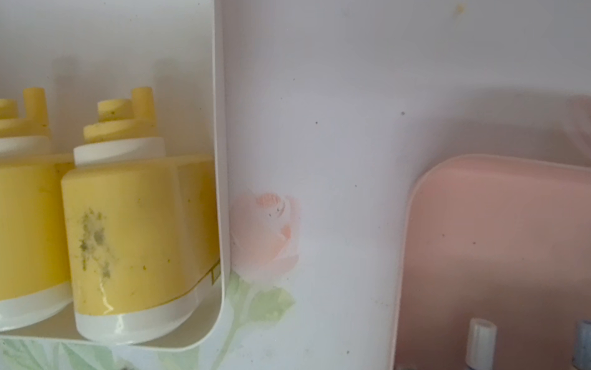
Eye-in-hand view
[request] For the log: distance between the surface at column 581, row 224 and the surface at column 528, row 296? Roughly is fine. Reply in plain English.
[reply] Just about 4 cm.
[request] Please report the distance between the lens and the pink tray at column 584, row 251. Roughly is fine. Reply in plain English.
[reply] Depth: 22 cm.
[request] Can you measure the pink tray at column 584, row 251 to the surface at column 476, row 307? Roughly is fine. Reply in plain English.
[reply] 6 cm or so.
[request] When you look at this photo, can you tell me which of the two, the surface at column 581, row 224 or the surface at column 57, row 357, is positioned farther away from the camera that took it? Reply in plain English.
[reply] The surface at column 57, row 357 is deeper.
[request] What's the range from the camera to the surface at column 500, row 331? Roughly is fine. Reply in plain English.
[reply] Roughly 22 cm from the viewpoint.
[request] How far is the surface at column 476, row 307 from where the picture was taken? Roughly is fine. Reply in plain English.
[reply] Estimated at 22 cm.
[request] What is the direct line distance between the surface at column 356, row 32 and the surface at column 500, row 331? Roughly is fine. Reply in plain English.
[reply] About 16 cm apart.
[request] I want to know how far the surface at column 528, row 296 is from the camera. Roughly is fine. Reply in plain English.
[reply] 22 cm from the camera.
